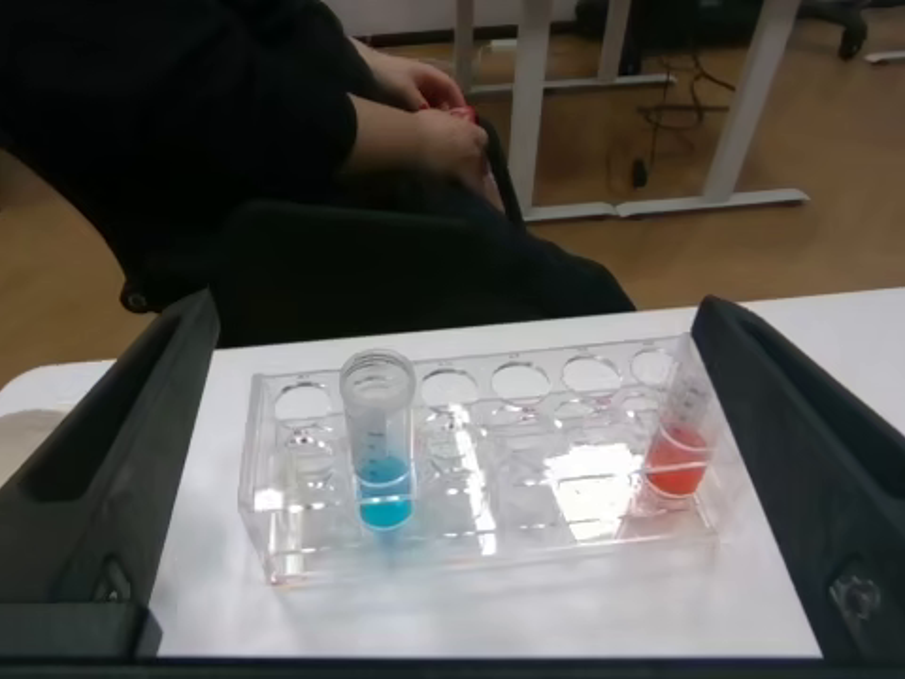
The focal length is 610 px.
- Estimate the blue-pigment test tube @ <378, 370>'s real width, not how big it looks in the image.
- About 2.7 cm.
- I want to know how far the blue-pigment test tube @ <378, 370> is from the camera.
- About 25.0 cm.
